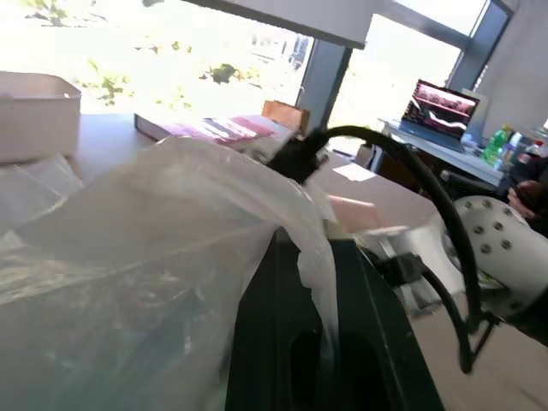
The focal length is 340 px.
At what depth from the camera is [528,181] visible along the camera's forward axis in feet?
2.969

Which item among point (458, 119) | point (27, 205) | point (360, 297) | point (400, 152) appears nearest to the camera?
point (360, 297)

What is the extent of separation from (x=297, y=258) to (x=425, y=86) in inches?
63.26

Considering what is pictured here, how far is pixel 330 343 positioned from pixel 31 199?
41.7 cm

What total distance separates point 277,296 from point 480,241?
0.673ft

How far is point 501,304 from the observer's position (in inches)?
8.71

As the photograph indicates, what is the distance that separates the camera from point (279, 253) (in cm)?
7.2

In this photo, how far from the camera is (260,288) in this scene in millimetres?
66

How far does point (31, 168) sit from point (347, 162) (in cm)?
62.3

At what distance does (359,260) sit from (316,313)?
0.048 ft

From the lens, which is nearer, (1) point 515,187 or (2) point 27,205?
(2) point 27,205

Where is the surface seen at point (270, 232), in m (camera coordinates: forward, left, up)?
(0.092, 0.001, -0.007)

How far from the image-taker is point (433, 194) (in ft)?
0.388

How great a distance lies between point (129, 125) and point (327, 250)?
2.225 ft

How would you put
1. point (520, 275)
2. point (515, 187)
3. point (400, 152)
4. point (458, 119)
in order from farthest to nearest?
point (458, 119), point (515, 187), point (520, 275), point (400, 152)

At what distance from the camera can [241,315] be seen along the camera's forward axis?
0.064 metres

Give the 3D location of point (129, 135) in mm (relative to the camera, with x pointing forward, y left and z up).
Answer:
(611, 262, 131)

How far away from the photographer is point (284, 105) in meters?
1.411

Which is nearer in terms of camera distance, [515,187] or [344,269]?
[344,269]

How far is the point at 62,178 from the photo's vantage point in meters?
0.427

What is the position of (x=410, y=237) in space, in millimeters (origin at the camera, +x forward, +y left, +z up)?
(227, -92, -20)

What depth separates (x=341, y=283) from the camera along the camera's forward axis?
66mm

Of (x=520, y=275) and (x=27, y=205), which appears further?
(x=27, y=205)
